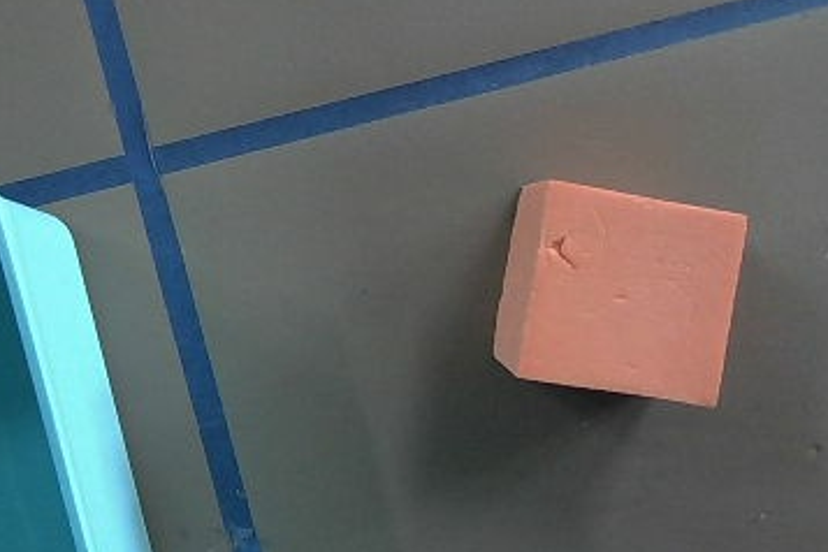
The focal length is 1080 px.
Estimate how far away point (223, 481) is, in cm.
37.7
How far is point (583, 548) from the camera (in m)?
0.39
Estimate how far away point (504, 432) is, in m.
0.38
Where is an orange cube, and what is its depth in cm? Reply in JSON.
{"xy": [622, 291], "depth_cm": 32.6}
